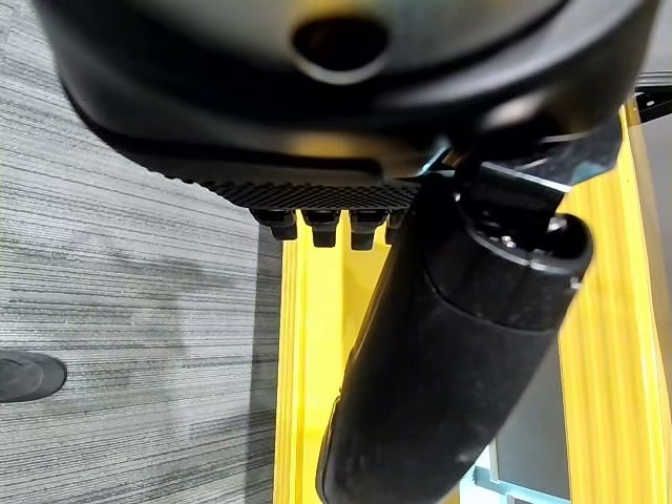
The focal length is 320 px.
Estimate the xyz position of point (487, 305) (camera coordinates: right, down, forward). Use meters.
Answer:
(0.027, 0.008, 0.065)

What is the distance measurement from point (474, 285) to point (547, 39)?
1.57 inches

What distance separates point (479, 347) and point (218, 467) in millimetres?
660

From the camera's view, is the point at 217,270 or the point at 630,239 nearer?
the point at 630,239

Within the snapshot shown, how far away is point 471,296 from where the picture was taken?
0.065 metres

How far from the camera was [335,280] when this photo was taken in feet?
1.845

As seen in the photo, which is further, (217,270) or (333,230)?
(217,270)

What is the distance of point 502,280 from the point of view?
0.061 metres

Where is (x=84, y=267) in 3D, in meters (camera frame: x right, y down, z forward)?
(-0.405, 0.004, 0.487)

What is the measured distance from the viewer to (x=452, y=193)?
0.207 feet

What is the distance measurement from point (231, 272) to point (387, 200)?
1.956 feet

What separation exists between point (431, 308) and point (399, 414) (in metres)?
0.029

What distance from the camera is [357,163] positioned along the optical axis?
0.062m

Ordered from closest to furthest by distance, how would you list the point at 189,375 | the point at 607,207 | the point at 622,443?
the point at 622,443 < the point at 607,207 < the point at 189,375

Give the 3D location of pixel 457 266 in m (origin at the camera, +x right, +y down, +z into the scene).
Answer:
(0.021, 0.000, 0.063)

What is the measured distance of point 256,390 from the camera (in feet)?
2.066

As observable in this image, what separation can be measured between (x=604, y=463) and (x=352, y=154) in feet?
0.957

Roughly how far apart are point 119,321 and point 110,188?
217mm

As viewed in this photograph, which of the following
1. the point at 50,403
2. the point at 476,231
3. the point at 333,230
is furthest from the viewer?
the point at 50,403

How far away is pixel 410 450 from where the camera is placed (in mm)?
80

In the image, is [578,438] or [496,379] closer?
[496,379]

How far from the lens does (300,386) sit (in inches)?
19.27

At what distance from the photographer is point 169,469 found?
522 mm
